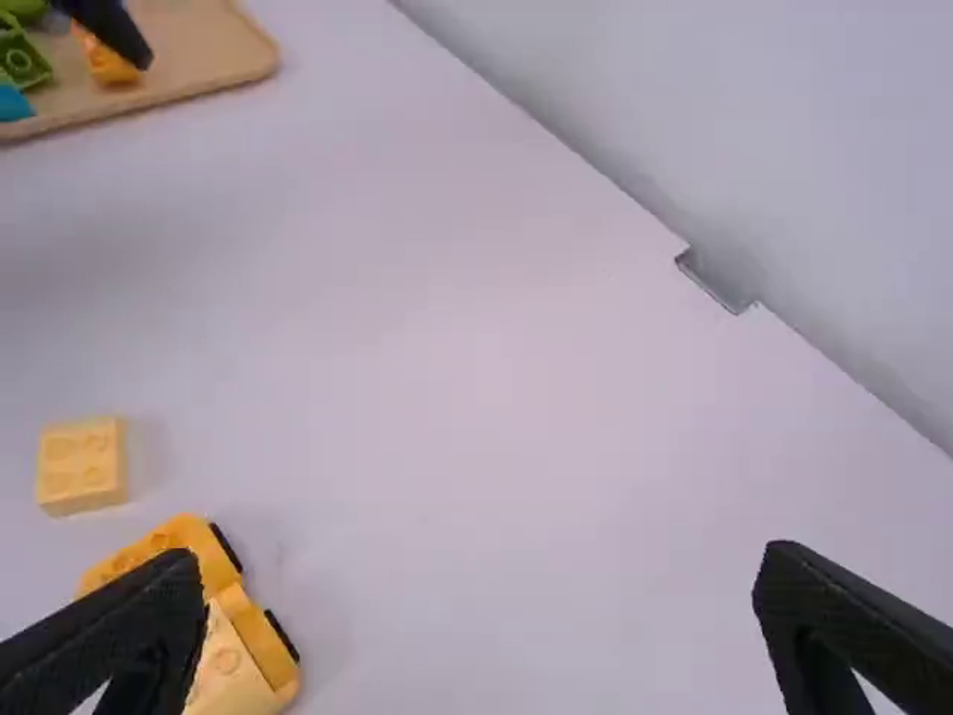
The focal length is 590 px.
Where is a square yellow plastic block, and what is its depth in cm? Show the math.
Location: (81, 472)
Endpoints: (76, 424), (83, 510)
Size in pixels = sqrt((83 - 76)^2 + (510 - 424)^2) = 86 px
Physical size: about 4.1 cm
Distance = focal length * physical size / size in pixels = 590 * 4.1 / 86 = 28.1 cm
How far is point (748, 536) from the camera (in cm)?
33.6
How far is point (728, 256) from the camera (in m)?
0.479
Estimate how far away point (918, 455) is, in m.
0.397
